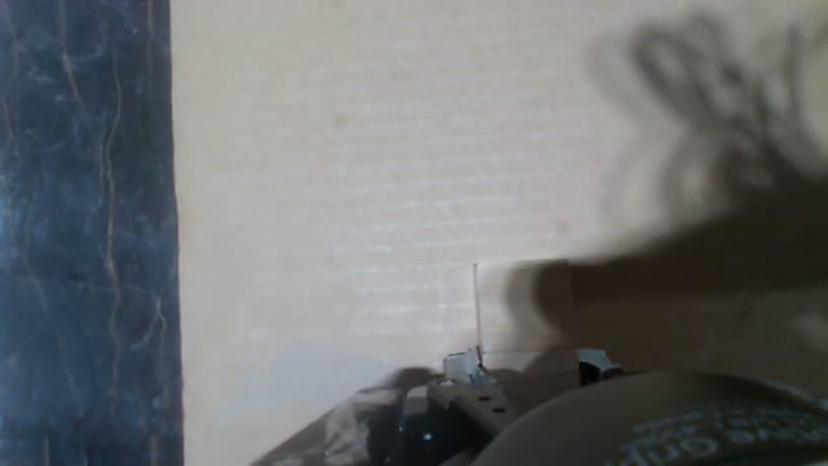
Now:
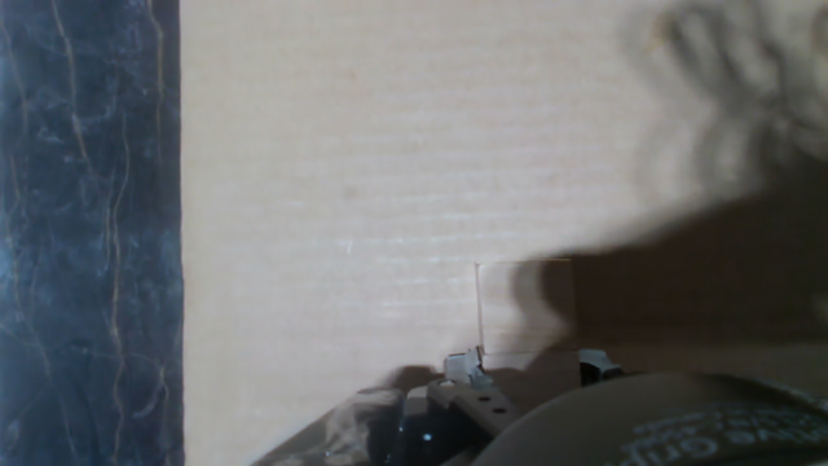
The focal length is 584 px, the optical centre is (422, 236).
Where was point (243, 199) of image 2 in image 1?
[235, 132]
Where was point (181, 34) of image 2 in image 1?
out of view
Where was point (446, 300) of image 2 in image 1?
[437, 225]
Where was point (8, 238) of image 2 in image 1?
[2, 176]
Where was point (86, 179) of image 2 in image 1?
[78, 117]
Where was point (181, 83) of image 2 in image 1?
[170, 19]
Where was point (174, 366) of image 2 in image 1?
[170, 298]
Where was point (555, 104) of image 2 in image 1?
[539, 31]
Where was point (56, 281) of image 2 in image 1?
[50, 217]
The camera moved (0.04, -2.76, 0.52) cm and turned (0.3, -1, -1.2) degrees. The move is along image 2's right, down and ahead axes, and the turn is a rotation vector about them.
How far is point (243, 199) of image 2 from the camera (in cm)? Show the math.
In image 1: (235, 132)
Lens distortion: small
Without the rotation = (235, 132) rotated by (-0.3, 1, 1.2) degrees = (249, 132)
Disparity in y = 132 - 199 = -67 px
Pixels from centre = 132 - 236 = -104 px
Depth = (focal length × move down - pixels from centre × move ahead) / disparity = (584 × (-2.76) - (-104) × 0.52) / (-67) = (-1611.84 - (-54.08)) / (-67) = -1557.76 / (-67) = 23.3 cm
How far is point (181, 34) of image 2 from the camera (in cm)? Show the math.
In image 1: out of view, so can't triangulate
Estimated depth ≈ 23.7 cm
